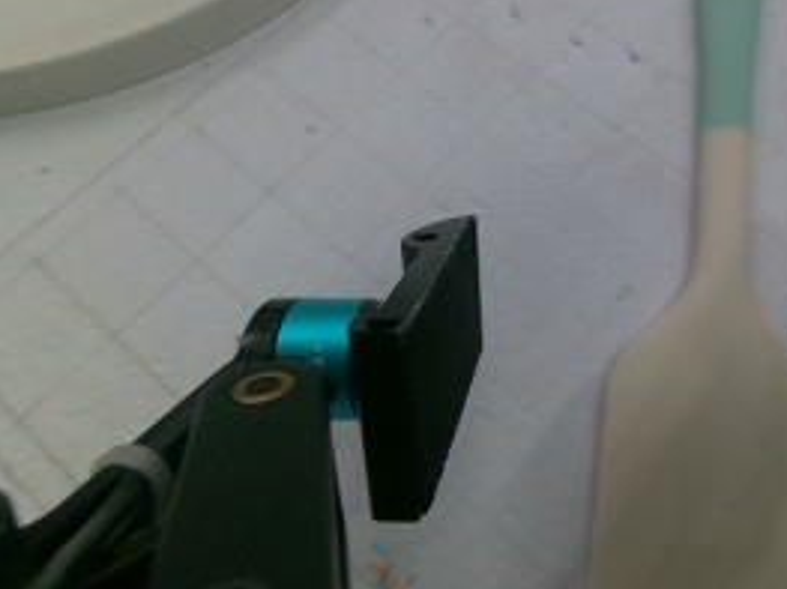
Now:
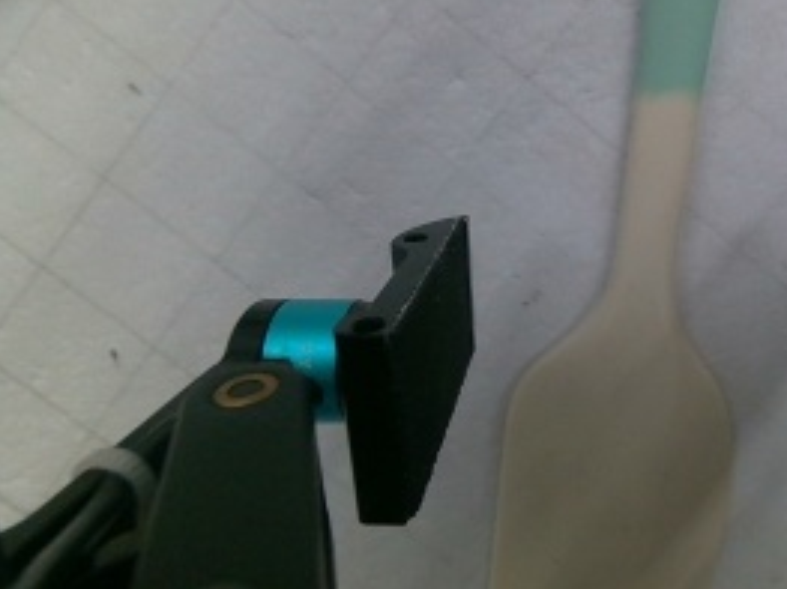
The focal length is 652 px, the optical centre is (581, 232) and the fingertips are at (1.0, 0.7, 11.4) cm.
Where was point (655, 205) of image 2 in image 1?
[724, 212]
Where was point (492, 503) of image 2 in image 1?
[589, 496]
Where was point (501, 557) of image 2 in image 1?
[600, 557]
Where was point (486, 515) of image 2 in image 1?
[583, 509]
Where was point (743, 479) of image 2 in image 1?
out of view
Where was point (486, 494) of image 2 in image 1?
[583, 486]
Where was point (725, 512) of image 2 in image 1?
out of view
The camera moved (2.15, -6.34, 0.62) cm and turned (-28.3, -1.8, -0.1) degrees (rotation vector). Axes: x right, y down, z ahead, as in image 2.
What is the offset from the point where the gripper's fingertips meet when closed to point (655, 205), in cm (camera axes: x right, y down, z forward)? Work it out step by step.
Same point in image 1: (724, 212)
Lens distortion: small
Without the rotation = (724, 212) rotated by (28.3, 1.8, 0.1) degrees = (770, -147)
Parallax in y = -147 - 205 = -352 px
Pixels from centre = -147 - 232 = -379 px
Depth = (focal length × move down - pixels from centre × move ahead) / parallax = (652 × (-6.34) - (-379) × 0.62) / (-352) = (-4133.68 - (-234.98)) / (-352) = -3898.7 / (-352) = 11.1 cm
Right of the camera = (x - centre x) × depth / focal length = (655 - 581) × 11.1 / 652 = 1.3 cm
Down from the camera = (y - centre y) × depth / focal length = (205 - 232) × 11.1 / 652 = -0.5 cm
From the fingertips = (right, down, depth) - fingertips = (1.3, -0.5, 11.1) - (1.0, 0.7, 11.4) = (0.3, -1.2, -0.3) cm
Would closing now pinch that exact spot? maybe
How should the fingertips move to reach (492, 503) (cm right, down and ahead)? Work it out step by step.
Same point in image 1: (589, 496)
Lens distortion: small
Without the rotation = (589, 496) rotated by (28.3, 1.8, 0.1) degrees = (609, 161)
Parallax in y = 161 - 503 = -342 px
Pixels from centre = 161 - 232 = -71 px
Depth = (focal length × move down - pixels from centre × move ahead) / parallax = (652 × (-6.34) - (-71) × 0.62) / (-342) = (-4133.68 - (-44.02)) / (-342) = -4089.66 / (-342) = 12.0 cm
Right of the camera = (x - centre x) × depth / focal length = (492 - 581) × 12.0 / 652 = -1.6 cm
Down from the camera = (y - centre y) × depth / focal length = (503 - 232) × 12.0 / 652 = 5.0 cm
From the fingertips = (right, down, depth) - fingertips = (-1.6, 5.0, 12.0) - (1.0, 0.7, 11.4) = (-2.6, 4.3, 0.6) cm
Would closing now pinch that exact spot? no
